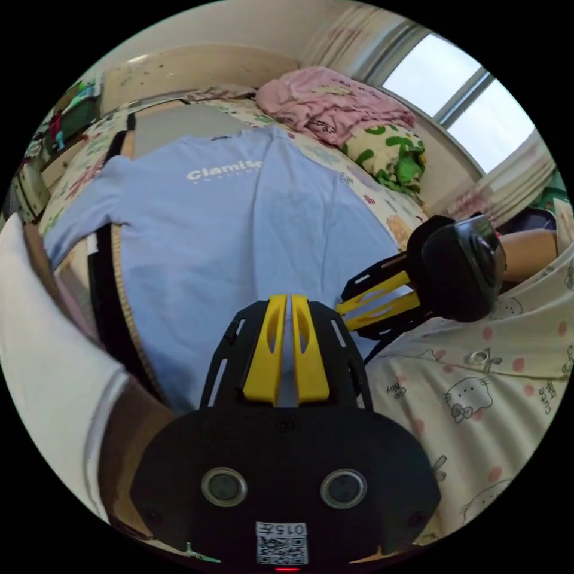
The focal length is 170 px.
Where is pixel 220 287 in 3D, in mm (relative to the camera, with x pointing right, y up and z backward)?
(-104, 8, -247)

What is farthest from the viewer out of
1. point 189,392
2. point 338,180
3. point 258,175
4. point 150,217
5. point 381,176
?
point 381,176

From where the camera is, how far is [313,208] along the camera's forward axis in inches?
15.08

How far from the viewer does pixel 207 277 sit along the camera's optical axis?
246mm

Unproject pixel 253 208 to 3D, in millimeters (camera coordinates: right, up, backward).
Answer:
(-73, 175, -321)

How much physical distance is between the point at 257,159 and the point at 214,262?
377mm

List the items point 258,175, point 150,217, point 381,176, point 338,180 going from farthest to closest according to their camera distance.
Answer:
point 381,176
point 338,180
point 258,175
point 150,217

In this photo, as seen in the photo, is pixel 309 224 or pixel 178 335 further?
pixel 309 224

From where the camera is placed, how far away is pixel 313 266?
31.7 cm

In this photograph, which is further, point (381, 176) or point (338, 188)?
point (381, 176)

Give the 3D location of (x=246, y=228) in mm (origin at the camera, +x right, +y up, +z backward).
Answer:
(-80, 122, -299)

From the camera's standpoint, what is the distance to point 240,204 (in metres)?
0.316

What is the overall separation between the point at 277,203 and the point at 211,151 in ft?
1.008

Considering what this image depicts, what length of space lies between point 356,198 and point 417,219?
565 millimetres

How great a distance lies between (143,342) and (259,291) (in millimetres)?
197

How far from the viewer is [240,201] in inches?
12.62

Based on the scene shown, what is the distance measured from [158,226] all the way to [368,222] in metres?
0.548

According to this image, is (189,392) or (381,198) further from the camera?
(381,198)

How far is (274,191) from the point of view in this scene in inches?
14.20

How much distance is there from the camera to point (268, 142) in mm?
468

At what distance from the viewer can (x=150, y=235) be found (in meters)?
0.231

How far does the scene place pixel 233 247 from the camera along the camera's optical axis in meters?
0.277

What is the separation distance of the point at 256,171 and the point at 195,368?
0.465 meters
